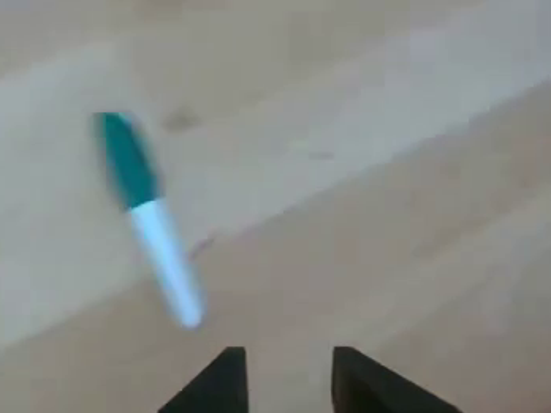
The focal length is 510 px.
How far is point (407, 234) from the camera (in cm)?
23.9
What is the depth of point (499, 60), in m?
0.251
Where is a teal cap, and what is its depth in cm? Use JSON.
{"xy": [129, 157], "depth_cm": 21.4}
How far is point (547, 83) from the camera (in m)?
0.256
